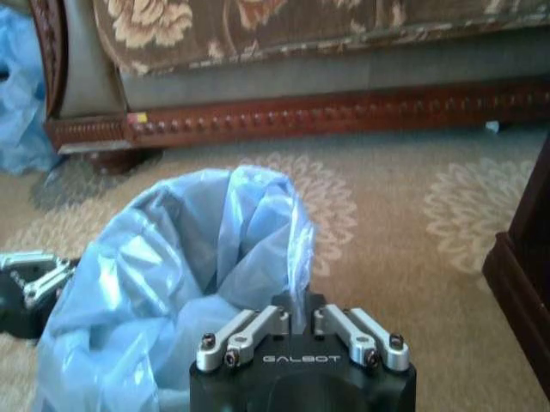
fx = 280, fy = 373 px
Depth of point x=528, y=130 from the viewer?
Estimated at 0.838 m.
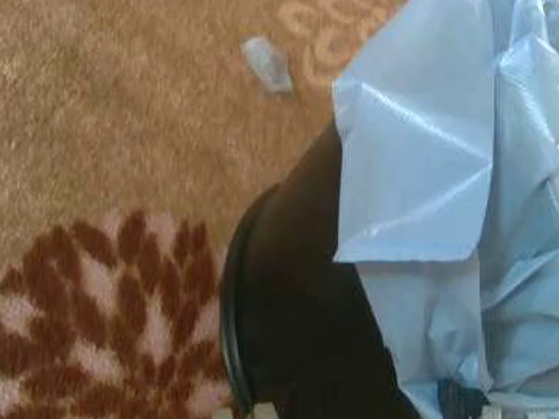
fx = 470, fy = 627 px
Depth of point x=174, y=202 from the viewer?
Estimated at 0.380 m.
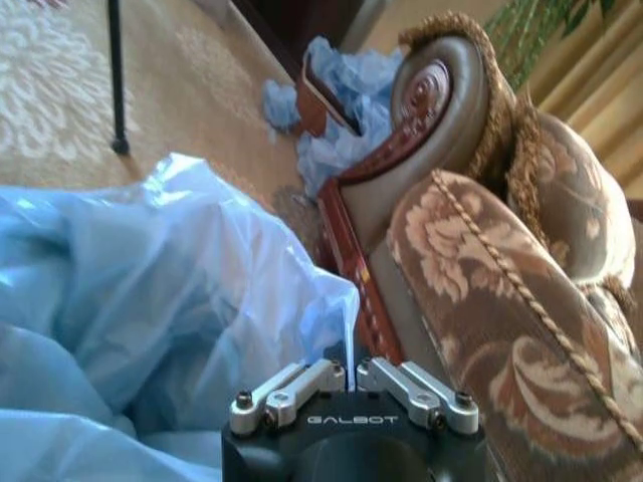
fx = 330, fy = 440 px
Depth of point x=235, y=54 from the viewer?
Estimated at 1.472 m.
